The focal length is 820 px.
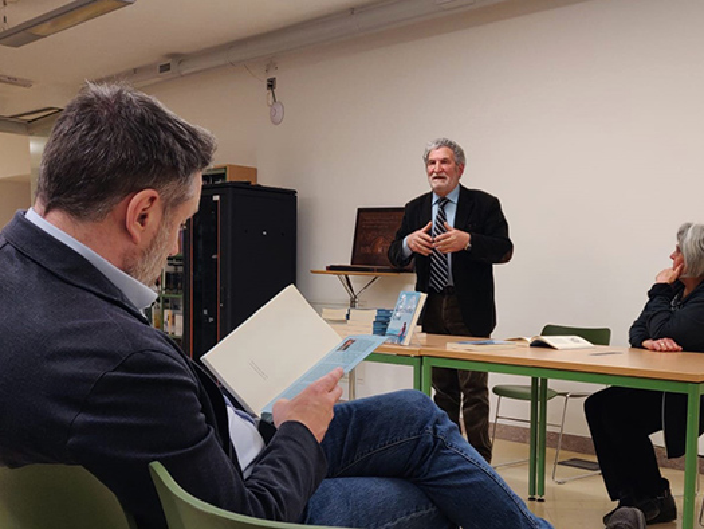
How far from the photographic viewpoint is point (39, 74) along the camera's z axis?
28.6 feet

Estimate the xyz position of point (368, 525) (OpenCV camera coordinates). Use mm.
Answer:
(29, 471, 1478)

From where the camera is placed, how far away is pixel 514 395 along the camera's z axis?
419 centimetres

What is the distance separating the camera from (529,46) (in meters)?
5.42

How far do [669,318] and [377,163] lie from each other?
11.1 feet

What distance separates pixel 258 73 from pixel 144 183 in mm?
6389

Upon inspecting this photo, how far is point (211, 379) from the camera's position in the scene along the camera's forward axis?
137 centimetres

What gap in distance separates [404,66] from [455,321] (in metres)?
2.73

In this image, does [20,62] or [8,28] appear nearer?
[8,28]

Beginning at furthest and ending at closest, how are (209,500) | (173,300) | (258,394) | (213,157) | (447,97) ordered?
1. (173,300)
2. (447,97)
3. (258,394)
4. (213,157)
5. (209,500)

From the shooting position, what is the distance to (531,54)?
540 cm

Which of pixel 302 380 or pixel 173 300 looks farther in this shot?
pixel 173 300

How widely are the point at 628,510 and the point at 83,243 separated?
2.32 meters

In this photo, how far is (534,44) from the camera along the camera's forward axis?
5.39m

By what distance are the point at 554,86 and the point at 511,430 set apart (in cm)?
229

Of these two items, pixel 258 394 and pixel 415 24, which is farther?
pixel 415 24

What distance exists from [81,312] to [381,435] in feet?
2.49

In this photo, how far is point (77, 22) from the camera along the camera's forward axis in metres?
5.92

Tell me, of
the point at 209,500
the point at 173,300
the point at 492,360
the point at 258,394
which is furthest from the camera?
the point at 173,300

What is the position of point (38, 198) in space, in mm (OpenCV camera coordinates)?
(-487, -103, 1293)

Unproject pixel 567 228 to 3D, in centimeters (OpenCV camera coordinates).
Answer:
(138, -23, 519)

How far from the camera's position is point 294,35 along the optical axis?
21.6ft

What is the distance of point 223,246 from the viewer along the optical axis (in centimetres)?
674
